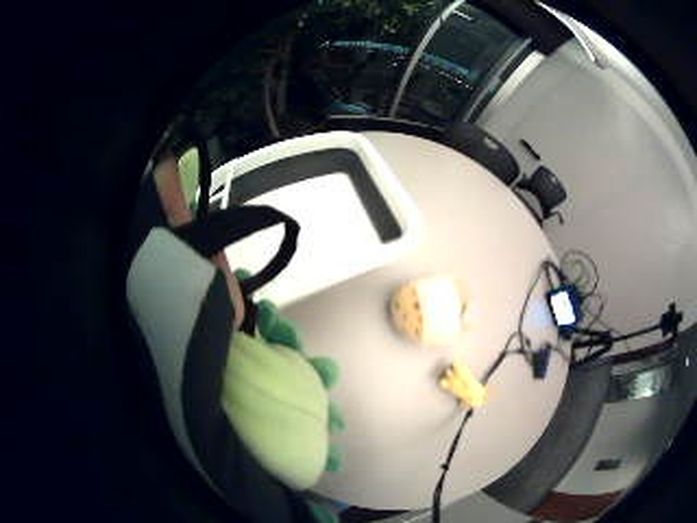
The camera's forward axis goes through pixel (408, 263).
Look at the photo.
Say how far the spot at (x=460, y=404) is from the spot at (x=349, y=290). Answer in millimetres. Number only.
296
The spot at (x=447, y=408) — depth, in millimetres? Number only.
249
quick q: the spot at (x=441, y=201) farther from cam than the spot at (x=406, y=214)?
yes
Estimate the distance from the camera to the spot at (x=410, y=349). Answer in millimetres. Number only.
281
